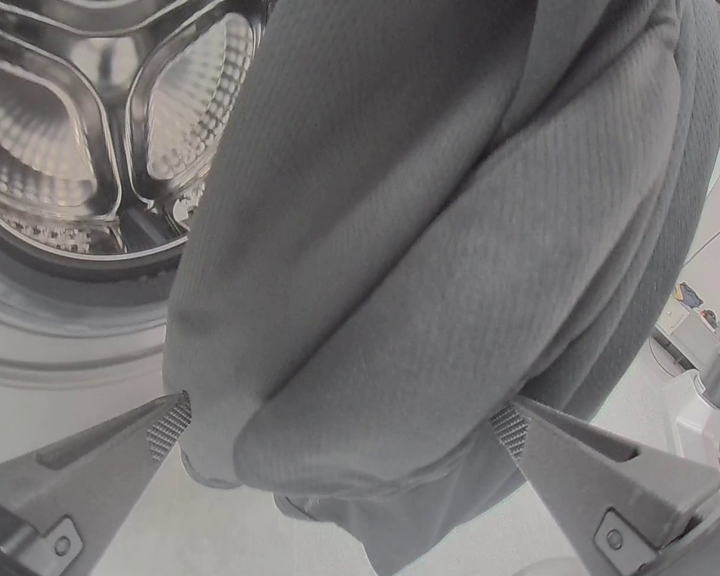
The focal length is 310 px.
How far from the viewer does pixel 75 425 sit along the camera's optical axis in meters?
0.228

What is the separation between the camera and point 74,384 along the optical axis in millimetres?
198

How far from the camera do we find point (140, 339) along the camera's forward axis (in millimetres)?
235

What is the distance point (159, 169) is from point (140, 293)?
30.1cm

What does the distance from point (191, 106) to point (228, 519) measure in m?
0.640

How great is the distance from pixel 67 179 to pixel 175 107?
0.641 feet

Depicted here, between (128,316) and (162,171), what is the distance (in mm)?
332

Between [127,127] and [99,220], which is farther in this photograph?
[99,220]

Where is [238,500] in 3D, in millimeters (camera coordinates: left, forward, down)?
(176, 408, 334)

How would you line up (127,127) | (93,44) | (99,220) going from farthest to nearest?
(99,220), (127,127), (93,44)

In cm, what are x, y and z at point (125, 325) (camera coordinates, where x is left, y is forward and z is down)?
(19.3, 21.3, 3.7)

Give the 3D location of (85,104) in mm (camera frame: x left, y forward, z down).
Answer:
(350, 253, -224)

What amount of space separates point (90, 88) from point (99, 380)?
34.3 cm

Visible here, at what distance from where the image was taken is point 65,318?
0.165m

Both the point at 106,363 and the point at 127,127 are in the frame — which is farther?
the point at 127,127

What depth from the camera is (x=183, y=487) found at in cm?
38.0

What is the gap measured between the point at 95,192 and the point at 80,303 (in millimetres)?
304

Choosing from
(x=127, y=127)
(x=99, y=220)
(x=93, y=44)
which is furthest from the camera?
(x=99, y=220)

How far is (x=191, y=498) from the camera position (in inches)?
14.75

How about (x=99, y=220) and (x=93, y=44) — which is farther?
(x=99, y=220)

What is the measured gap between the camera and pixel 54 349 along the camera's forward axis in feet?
0.553

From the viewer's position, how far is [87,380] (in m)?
0.208

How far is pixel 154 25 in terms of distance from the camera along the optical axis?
0.804 ft
